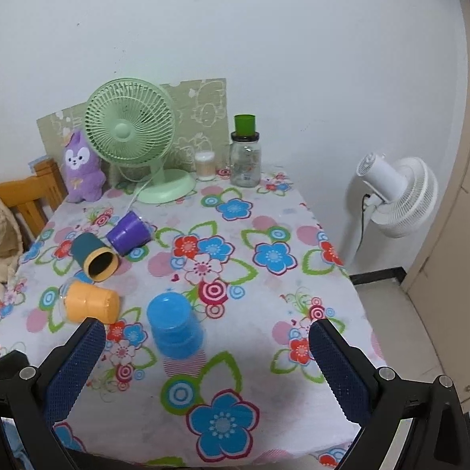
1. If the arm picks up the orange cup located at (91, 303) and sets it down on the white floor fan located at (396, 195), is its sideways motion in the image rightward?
Yes.
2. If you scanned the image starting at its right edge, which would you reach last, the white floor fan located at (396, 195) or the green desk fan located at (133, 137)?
The green desk fan.
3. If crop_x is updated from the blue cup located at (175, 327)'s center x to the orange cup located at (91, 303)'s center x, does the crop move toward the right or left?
Left.
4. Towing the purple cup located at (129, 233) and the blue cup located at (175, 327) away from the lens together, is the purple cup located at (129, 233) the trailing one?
No.
